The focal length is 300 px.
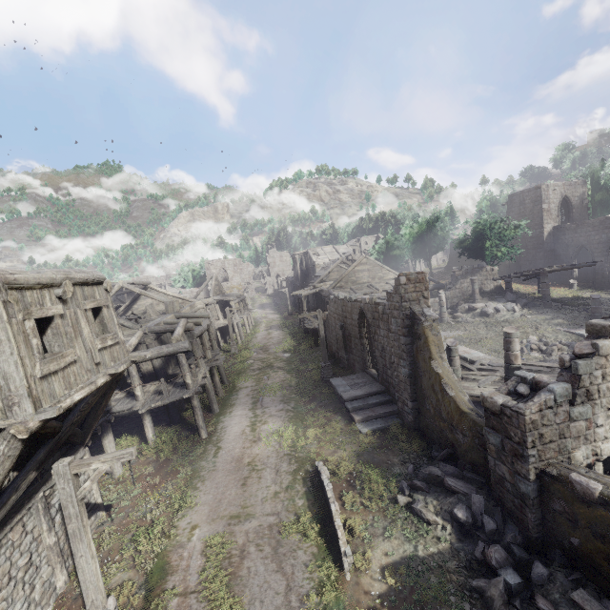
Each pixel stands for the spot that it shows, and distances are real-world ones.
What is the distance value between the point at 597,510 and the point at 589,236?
1296 inches

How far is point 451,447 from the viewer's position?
11.2m

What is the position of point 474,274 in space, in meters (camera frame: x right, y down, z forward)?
(16.55, -2.94, 29.83)

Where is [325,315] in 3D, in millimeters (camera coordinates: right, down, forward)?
(1790, 957, 26641)

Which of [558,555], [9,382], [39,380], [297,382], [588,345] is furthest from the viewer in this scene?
[297,382]

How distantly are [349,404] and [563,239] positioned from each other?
1244 inches

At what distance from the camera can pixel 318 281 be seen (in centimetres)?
4109

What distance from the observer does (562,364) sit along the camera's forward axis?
861 cm

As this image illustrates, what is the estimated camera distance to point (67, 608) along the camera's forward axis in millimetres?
8125

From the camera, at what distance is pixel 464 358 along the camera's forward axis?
1778 cm

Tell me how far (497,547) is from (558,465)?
2.55 m

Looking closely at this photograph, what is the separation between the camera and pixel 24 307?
650 cm

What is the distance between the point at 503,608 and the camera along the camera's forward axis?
6.77 metres

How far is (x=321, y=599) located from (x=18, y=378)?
838 cm

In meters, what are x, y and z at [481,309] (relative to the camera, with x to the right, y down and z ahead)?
(14.61, 0.35, 25.20)

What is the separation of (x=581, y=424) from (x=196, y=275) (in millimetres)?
63555

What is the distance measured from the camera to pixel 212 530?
9617 mm

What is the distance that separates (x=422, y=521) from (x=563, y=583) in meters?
3.25

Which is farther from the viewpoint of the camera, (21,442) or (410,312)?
(410,312)

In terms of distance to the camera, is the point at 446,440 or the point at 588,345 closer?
the point at 588,345

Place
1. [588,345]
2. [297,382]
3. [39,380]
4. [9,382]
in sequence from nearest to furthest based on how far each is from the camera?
[9,382], [39,380], [588,345], [297,382]

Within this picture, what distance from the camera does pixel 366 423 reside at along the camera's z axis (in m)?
14.3

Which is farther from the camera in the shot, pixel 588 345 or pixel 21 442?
pixel 588 345
